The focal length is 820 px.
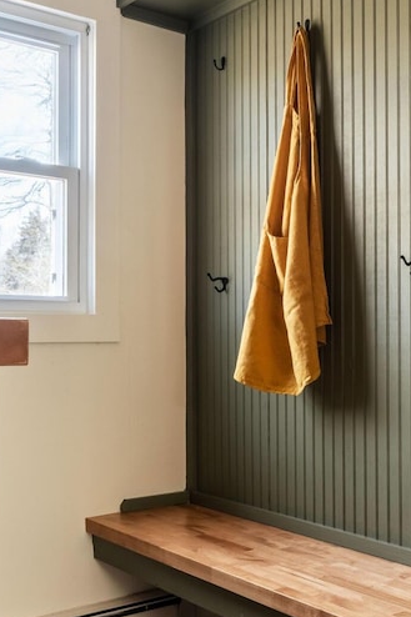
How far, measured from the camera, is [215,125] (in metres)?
2.87

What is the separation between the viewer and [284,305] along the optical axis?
229cm

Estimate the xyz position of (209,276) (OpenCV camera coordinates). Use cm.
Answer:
(2, -11, 288)

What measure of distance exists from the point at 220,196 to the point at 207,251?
0.20m

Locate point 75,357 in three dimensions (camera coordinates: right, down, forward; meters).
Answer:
(-0.42, 0.16, 2.73)

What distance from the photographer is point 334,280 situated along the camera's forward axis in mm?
2355

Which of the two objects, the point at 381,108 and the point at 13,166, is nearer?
the point at 381,108

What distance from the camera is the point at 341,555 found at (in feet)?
7.23

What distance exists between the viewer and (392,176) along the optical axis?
216 centimetres

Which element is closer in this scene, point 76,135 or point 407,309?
point 407,309

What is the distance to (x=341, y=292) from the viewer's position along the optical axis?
7.63 feet

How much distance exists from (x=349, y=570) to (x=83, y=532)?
1.03m

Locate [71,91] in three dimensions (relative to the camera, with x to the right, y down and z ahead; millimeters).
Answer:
(-444, -725, 2824)

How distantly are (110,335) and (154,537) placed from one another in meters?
0.70

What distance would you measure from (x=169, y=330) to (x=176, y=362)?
0.40ft

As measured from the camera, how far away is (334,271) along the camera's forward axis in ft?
7.73

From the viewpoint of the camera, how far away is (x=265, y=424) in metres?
2.61

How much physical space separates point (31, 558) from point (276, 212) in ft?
4.37

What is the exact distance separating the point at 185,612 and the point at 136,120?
5.72 ft

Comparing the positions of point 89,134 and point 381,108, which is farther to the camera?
point 89,134

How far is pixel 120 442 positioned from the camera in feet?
9.26
